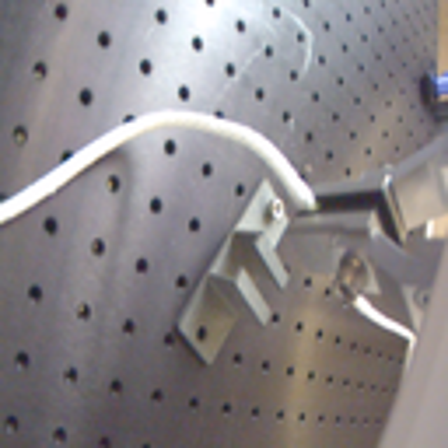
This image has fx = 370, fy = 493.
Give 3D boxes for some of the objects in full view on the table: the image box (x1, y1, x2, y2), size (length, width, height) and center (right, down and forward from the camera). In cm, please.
- metal bracket: [178, 182, 290, 364]; [8.7, 3.1, 3.0]; [1.4, 2.1, 20.6] cm

